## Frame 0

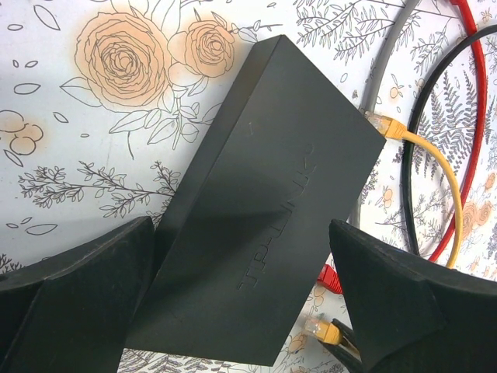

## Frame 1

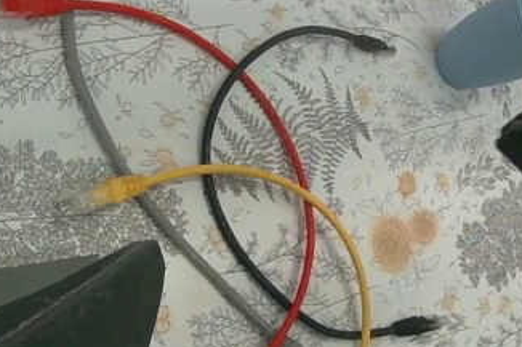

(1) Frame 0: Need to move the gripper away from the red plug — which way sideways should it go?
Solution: left
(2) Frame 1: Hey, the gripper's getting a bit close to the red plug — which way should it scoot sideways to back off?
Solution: right
